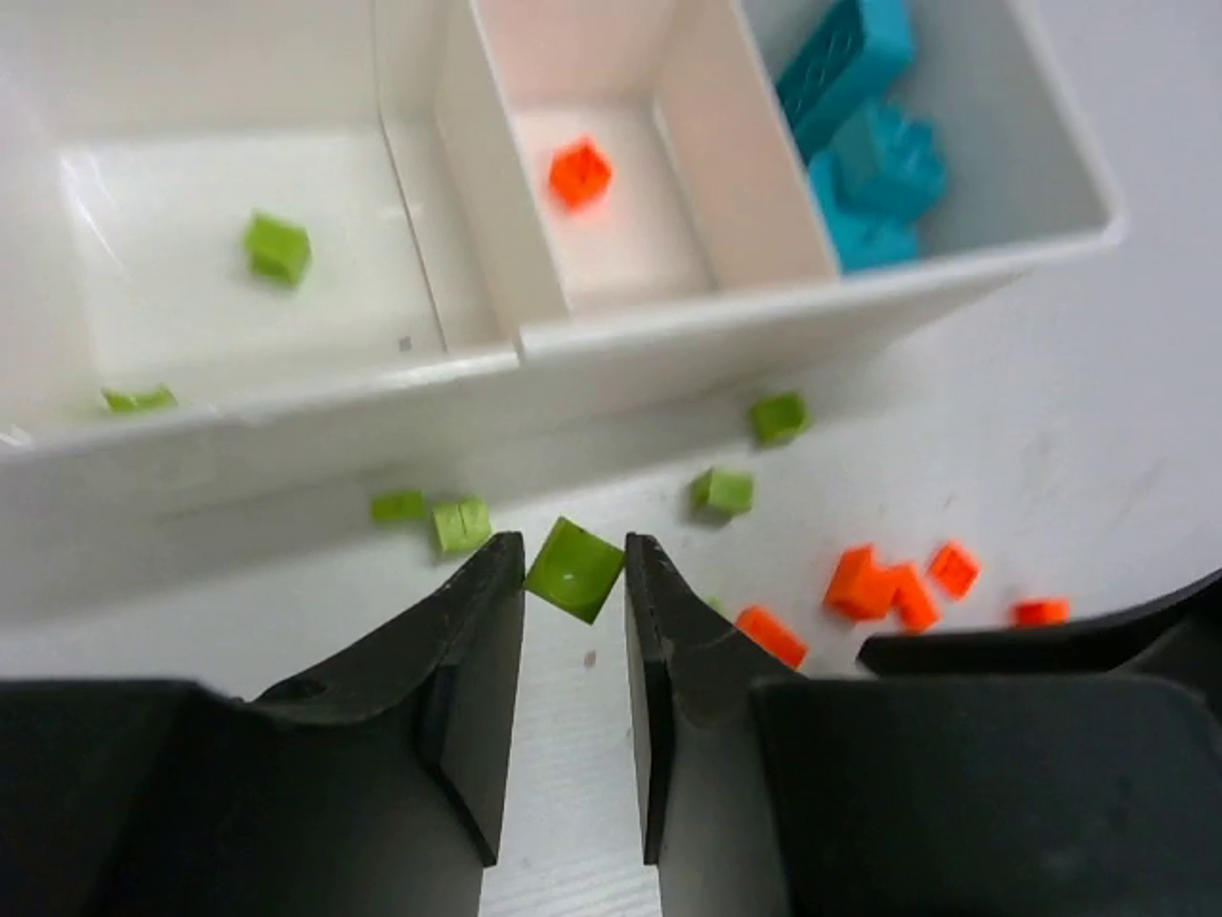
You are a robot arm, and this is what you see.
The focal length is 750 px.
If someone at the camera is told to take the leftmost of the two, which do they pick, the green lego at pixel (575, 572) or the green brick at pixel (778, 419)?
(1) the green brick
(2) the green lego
(2) the green lego
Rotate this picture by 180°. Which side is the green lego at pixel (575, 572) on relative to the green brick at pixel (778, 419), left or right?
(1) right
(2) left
(1) right
